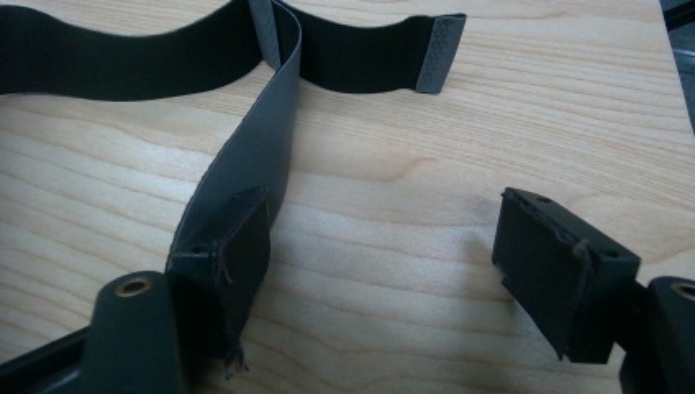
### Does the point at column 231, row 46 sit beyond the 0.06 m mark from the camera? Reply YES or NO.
YES

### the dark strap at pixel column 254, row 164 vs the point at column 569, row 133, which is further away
the point at column 569, row 133

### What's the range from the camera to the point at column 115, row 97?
0.137 m

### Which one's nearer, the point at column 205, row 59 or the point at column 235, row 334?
the point at column 235, row 334

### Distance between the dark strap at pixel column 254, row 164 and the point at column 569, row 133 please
0.114 m

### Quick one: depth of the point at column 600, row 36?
0.156 m

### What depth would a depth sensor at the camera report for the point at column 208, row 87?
0.140 m

